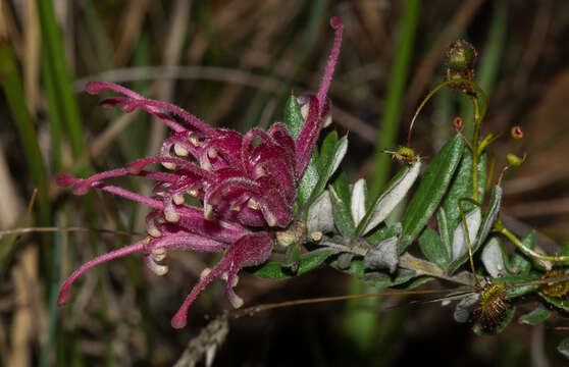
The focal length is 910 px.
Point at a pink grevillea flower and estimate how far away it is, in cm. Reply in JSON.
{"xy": [218, 182], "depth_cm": 10.5}
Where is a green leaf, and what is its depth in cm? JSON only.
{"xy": [430, 191], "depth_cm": 11.6}
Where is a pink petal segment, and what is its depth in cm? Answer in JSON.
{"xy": [231, 267], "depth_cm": 10.6}
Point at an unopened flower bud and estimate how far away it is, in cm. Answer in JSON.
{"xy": [461, 64], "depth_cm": 11.2}
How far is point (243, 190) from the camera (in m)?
0.107
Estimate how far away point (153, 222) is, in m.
0.111
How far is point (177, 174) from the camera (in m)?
0.110
